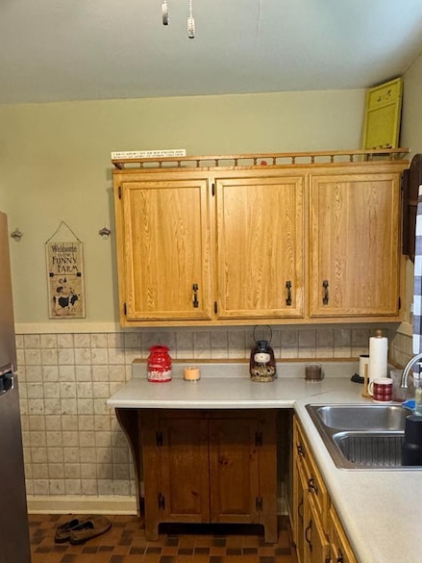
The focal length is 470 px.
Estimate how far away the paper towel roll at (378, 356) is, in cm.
243.0
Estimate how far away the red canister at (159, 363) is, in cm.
287.5
